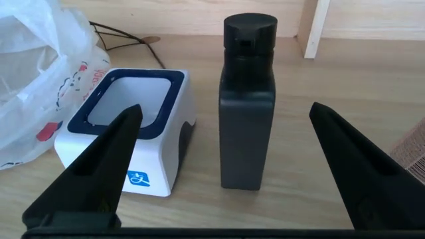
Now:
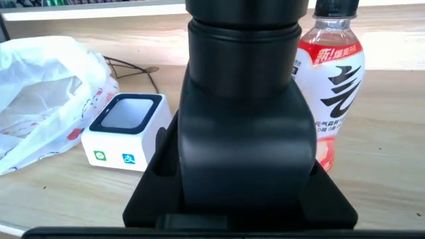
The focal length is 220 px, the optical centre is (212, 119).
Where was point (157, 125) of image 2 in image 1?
[179, 119]
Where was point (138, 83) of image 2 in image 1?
[136, 56]
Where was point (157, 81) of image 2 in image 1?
[161, 54]
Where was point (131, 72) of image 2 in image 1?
[124, 43]
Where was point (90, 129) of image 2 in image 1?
[69, 129]
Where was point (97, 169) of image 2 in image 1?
hidden
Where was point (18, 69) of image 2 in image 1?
out of view
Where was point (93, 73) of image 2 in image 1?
[73, 39]
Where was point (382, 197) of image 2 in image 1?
out of view
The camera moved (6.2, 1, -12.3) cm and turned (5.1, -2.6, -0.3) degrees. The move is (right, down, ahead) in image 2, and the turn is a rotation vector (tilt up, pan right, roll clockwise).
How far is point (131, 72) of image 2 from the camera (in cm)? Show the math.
Same point in image 1: (124, 43)
Lens distortion: small
With the camera's turn undone = (124, 43) rotated by (-5.1, 2.6, 0.3) degrees = (138, 65)
Parallax in x = 138 - 131 = 7 px, too small to triangulate
Depth by eye: about 63.2 cm
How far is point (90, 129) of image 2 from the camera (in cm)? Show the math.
Same point in image 1: (69, 129)
Lens distortion: small
With the camera's turn undone = (69, 129) rotated by (-5.1, 2.6, 0.3) degrees = (82, 147)
Parallax in y = 147 - 129 = 18 px
Pixels from centre = 147 - 119 = 28 px
Depth = (focal length * move down - pixels from centre * move ahead) / parallax = (220 * 1 - 28 * (-12.3)) / 18 = (220 - (-344.4)) / 18 = 564.4 / 18 = 31.4 cm
